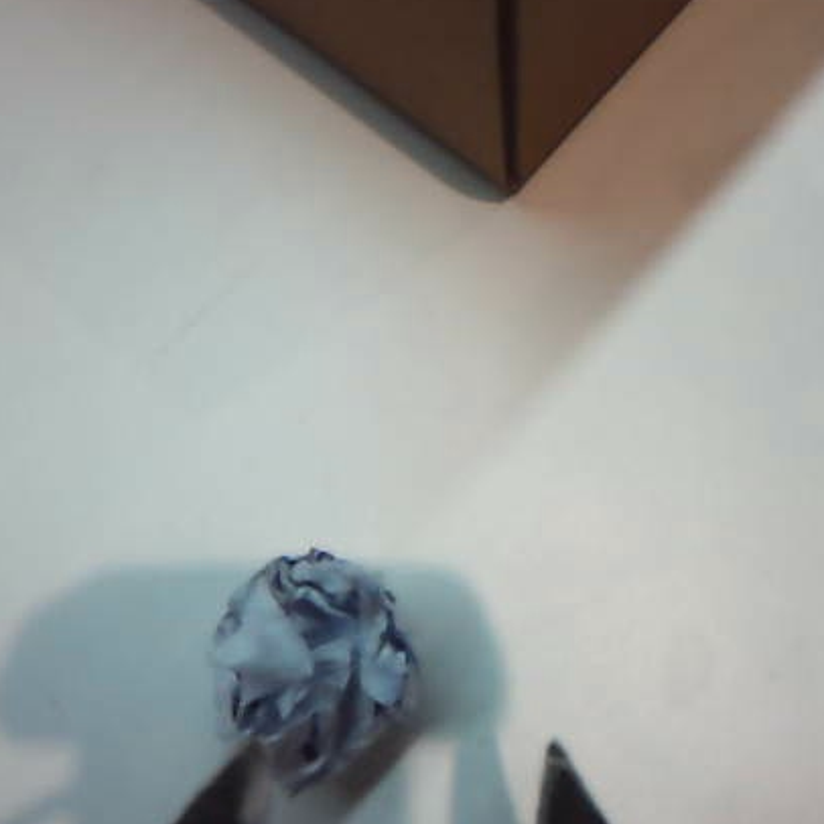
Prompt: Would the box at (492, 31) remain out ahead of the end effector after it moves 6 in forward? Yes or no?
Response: no

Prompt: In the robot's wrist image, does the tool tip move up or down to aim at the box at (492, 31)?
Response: up

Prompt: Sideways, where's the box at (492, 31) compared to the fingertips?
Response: right by 0.3 in

